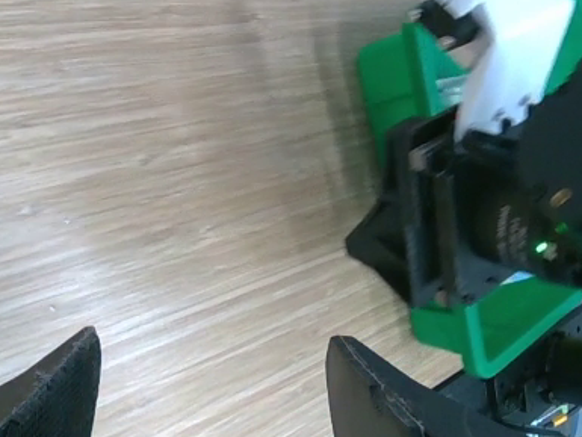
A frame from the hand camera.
- fingertip-to-green tray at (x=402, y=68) distance (cm): 27.9
